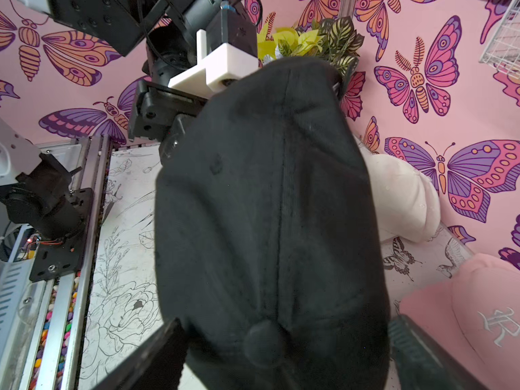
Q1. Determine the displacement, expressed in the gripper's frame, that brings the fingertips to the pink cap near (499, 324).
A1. 28.7 cm to the right, then 19.2 cm down, then 14.7 cm forward

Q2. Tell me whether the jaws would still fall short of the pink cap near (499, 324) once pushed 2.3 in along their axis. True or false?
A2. True

